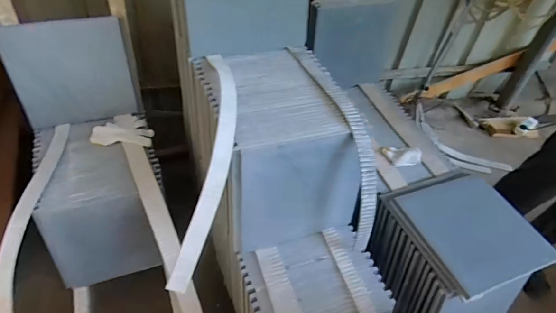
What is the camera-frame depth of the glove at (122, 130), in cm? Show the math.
Opposite edges: (91, 130), (154, 131)
Real size across the view ≈ 19.0 cm
Size in pixels = √((154 − 91)² + (131 − 130)²) = 63 px
Focal length ≈ 380 px
Depth = focal length × real size ÷ size in pixels = 380 × 19.0 ÷ 63 = 114.6 cm
